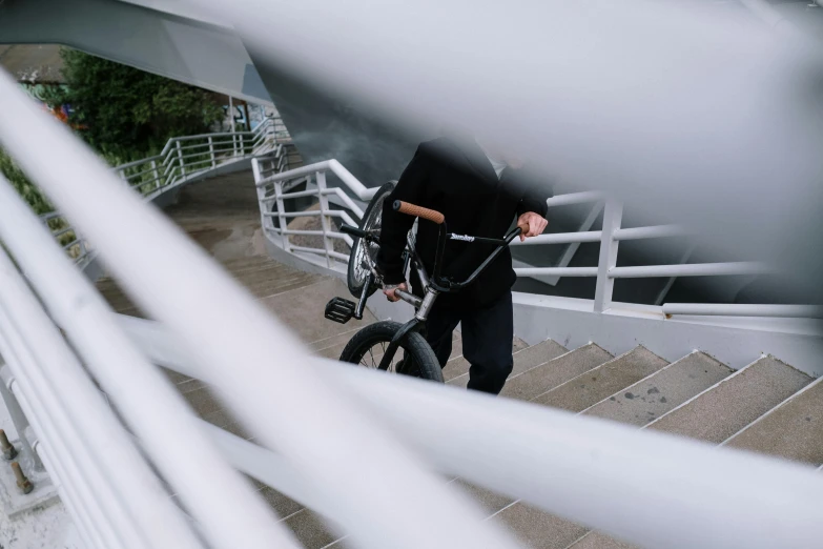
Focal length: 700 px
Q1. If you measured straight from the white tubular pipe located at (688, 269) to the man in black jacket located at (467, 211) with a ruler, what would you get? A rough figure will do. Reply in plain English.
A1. It comes to 4 ft.

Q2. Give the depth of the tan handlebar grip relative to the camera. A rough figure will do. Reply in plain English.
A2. 10 ft.

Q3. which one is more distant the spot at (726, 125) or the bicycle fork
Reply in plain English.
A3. The more distant is the bicycle fork.

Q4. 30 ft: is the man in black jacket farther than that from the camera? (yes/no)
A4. No.

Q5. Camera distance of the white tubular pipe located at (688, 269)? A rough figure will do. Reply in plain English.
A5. Somewhere near 13 ft.

